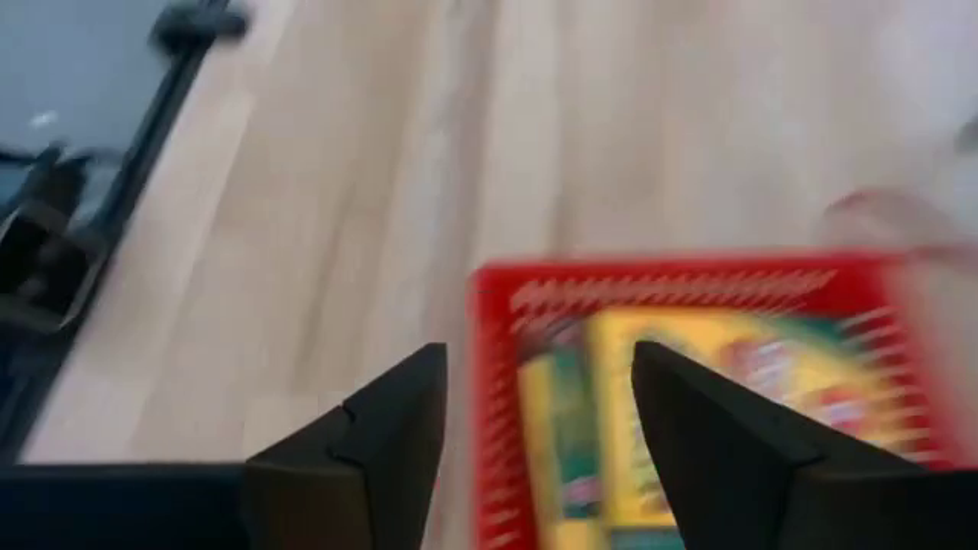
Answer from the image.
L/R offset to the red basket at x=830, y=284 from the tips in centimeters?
right by 11.7
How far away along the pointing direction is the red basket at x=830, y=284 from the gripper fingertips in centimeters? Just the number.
7.7
